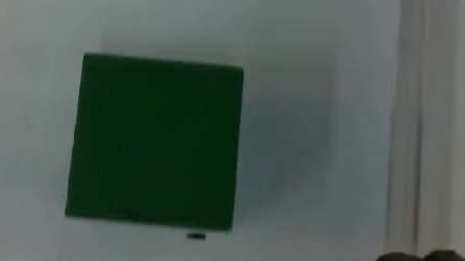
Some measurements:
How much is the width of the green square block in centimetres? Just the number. 4.9
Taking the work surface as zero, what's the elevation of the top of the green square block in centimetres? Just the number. 5.2
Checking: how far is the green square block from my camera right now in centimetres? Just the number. 19.4
